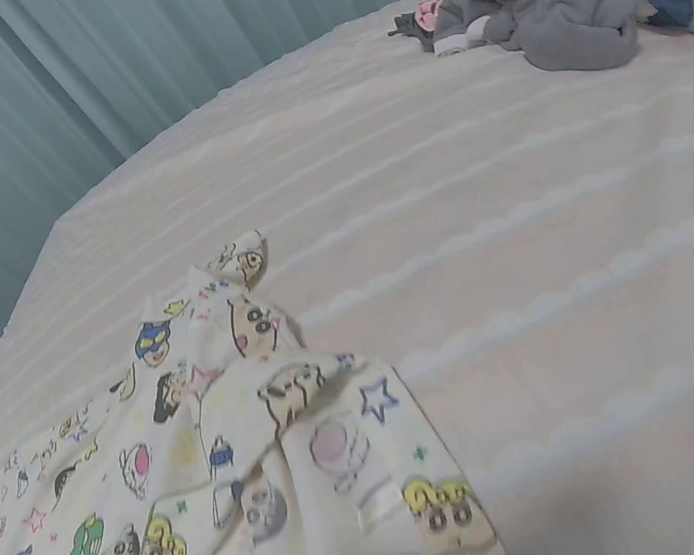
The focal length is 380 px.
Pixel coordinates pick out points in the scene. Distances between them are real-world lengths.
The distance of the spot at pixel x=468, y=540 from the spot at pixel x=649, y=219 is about 0.232 m.
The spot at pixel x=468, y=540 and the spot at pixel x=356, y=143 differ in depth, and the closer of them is the spot at pixel x=468, y=540.
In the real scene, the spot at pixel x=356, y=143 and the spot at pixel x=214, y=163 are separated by 0.299 m, point to point.
